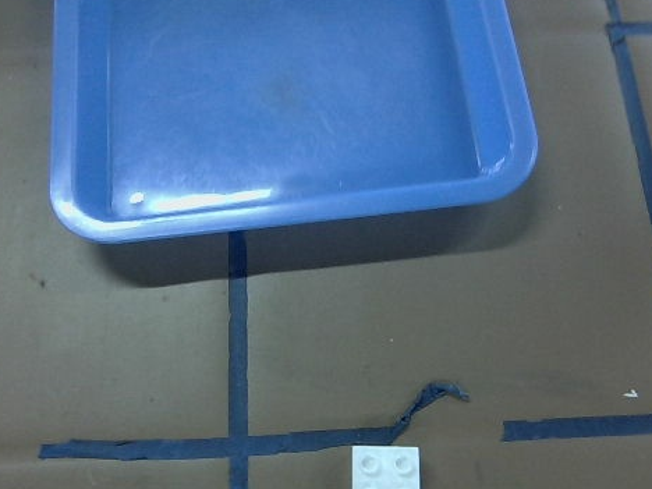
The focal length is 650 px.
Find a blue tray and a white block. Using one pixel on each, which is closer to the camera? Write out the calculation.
Blue tray: at (236, 92), depth ~ 40.0 cm
White block: at (385, 471), depth ~ 30.6 cm
Depths: 30.6 < 40.0
Answer: white block
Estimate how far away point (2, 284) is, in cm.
36.4
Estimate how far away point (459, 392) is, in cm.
33.2
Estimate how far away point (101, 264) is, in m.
0.366
